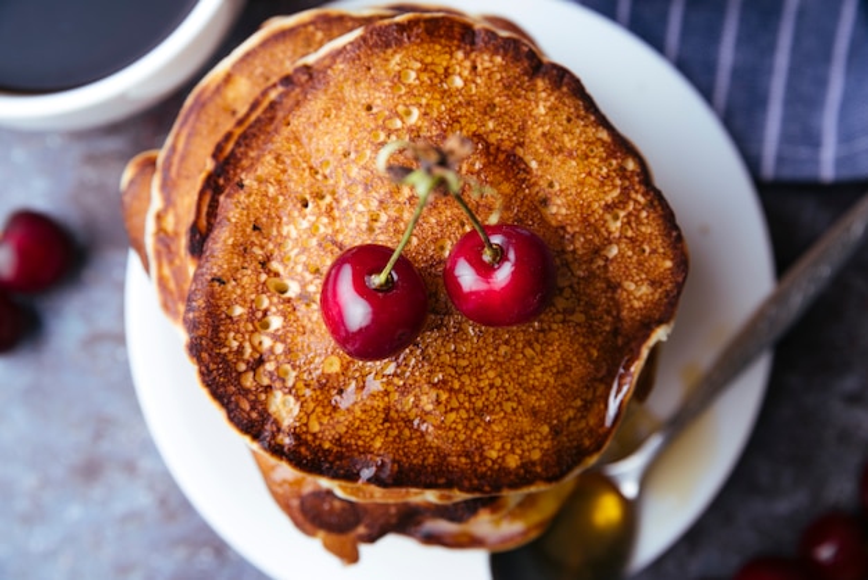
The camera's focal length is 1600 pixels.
In terms of distance to the camera, between the green stem seen at (x=408, y=232) and the browned pancake crust seen at (x=452, y=361) the larger belongs to the browned pancake crust.
From the lens, the cherry pair seen at (x=470, y=271) is about 13 inches away.
Seen from the camera, the point at (x=544, y=280) lies at a depth of 13 inches.
From the viewpoint of this photo, the red cherry seen at (x=372, y=304) is 13 inches away.
Checking the cherry stem seen at (x=423, y=193) against the point at (x=215, y=243), the farther from the camera turns out to be the point at (x=215, y=243).
In camera coordinates, the point at (x=90, y=454) has a depth of 19 inches.
